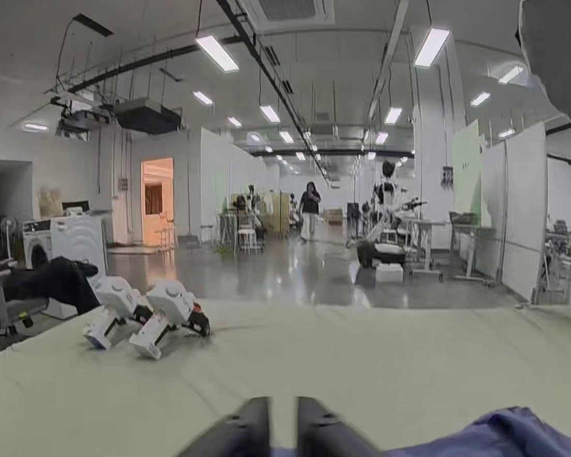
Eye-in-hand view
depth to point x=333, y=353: 25.4 in
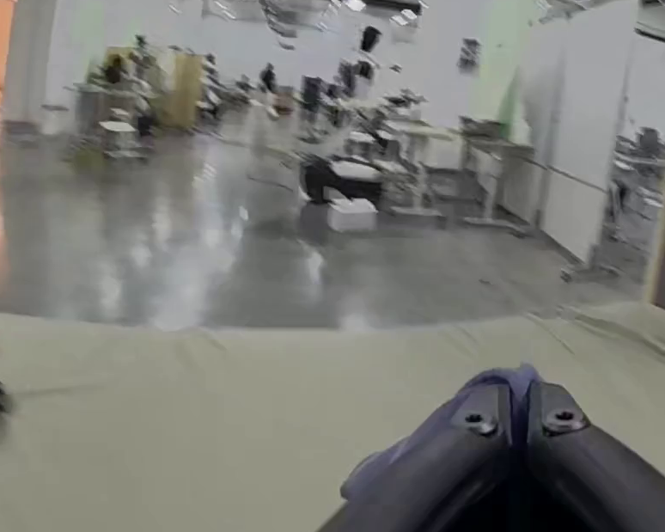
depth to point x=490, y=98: 152.3 in
